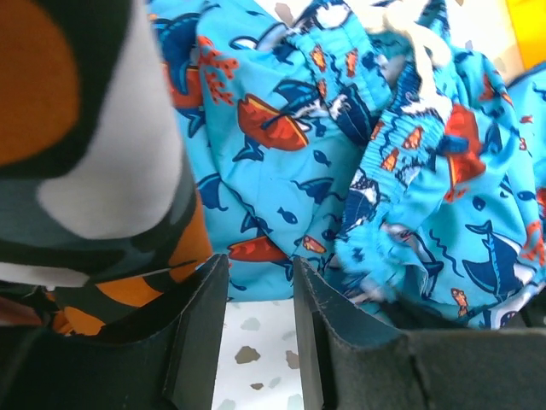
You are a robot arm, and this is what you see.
<question>nearer the camera? pixel 223,67 or pixel 426,179</question>
<answer>pixel 223,67</answer>
<question>Camera-to-pixel 273,166 range? Round it. Don't use digits.</question>
<answer>twenty-three centimetres</answer>
<question>I want to know how far pixel 210,346 is from the camera. Round it. Don't use digits.</question>
<answer>eleven centimetres</answer>
<question>Is pixel 182,37 or pixel 533,307 the nearer one?</question>
<answer>pixel 182,37</answer>
<question>Please report the distance between the lens and pixel 388,28. Round it. Don't use digits.</question>
<answer>twenty-two centimetres</answer>
